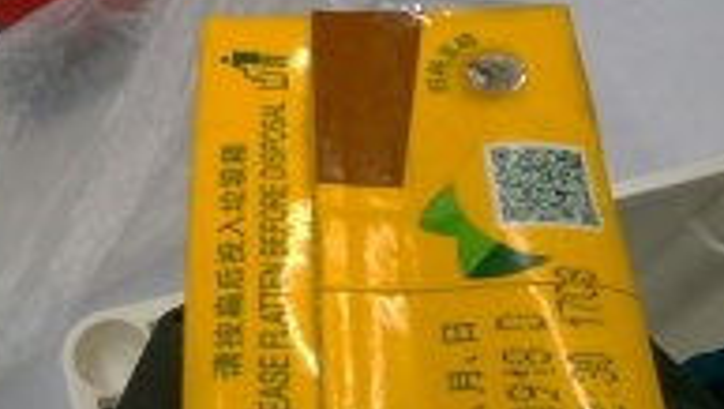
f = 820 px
In the depth comparison of the surface at [39, 13] and the yellow rectangular drink carton at [437, 339], the closer one is the yellow rectangular drink carton at [437, 339].
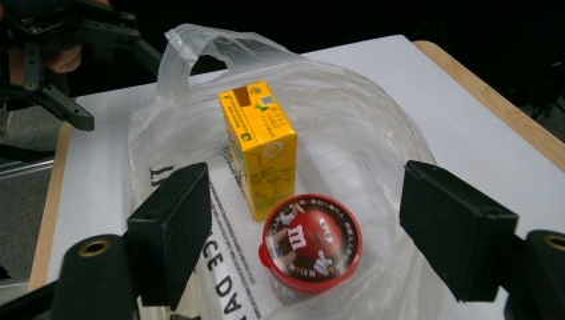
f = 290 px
In the depth comparison of the surface at [187, 158] and the tub at [311, 243], the closer one is the tub at [311, 243].
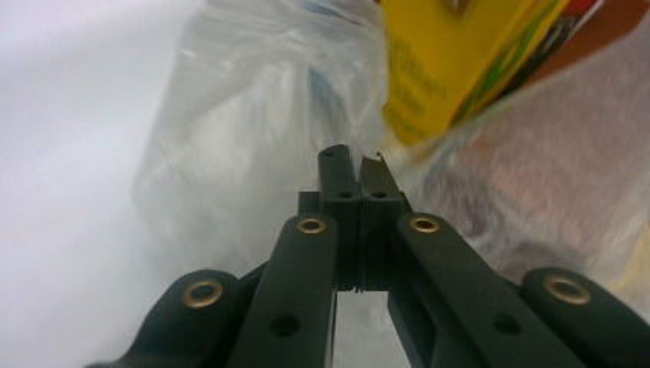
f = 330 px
In the depth comparison of the bag at [253, 115] and the yellow box at [451, 62], the closer one is the yellow box.
